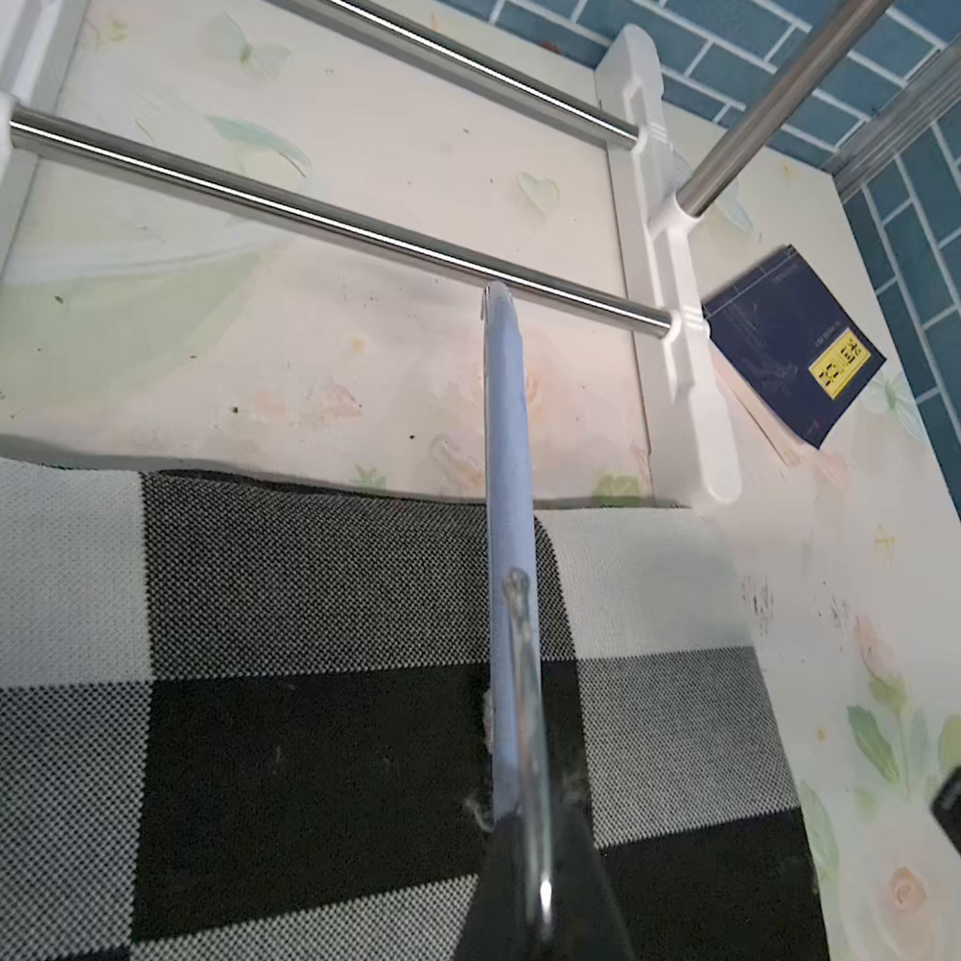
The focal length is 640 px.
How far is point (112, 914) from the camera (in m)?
0.198
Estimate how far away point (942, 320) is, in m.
0.633
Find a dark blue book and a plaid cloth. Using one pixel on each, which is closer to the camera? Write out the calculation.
Dark blue book: at (787, 337), depth ≈ 52.5 cm
Plaid cloth: at (58, 729), depth ≈ 20.9 cm
Compare the depths: 20.9 < 52.5
Closer to the camera: plaid cloth
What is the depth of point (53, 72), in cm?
29.9
